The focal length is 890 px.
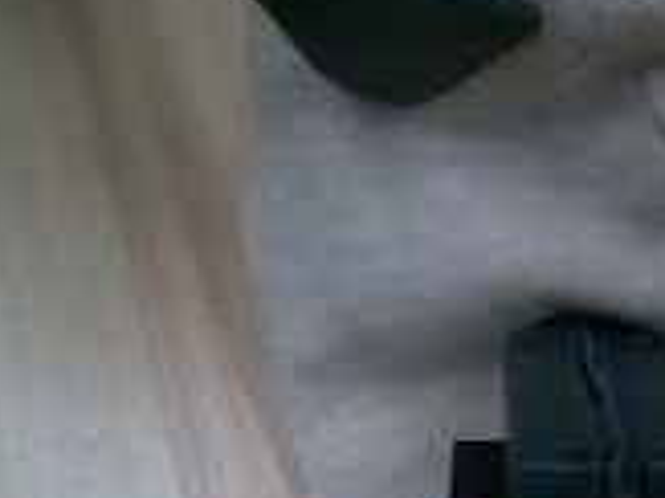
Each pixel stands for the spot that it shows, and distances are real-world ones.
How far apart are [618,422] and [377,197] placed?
32mm

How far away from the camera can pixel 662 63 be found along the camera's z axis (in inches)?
2.83

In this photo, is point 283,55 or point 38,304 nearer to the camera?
point 283,55

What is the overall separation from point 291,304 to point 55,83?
7.5 cm

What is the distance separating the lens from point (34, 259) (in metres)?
0.138

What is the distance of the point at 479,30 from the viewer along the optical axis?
7.0 centimetres

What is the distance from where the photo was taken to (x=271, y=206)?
9.7 centimetres

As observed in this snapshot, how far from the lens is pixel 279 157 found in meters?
0.094

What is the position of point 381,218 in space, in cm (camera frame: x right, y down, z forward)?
(0.5, -0.3, 9.0)

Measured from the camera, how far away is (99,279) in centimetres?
13.4

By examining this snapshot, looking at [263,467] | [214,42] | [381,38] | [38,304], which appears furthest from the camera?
[214,42]

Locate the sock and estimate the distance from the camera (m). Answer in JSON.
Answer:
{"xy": [662, 148], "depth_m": 0.076}

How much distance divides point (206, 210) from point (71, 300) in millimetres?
23

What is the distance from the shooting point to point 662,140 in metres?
0.076

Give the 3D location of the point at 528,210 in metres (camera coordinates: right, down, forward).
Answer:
(0.019, -0.004, 0.084)

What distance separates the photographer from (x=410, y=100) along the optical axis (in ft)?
0.258

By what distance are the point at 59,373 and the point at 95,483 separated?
1.7 centimetres

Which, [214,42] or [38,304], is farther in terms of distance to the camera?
[214,42]
